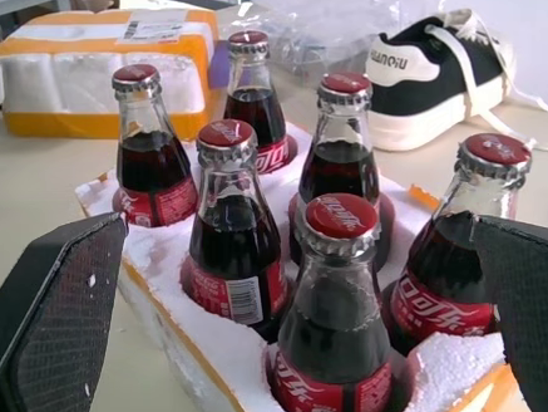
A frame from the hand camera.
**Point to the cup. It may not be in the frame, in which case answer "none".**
none

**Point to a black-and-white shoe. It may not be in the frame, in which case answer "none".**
(440,63)

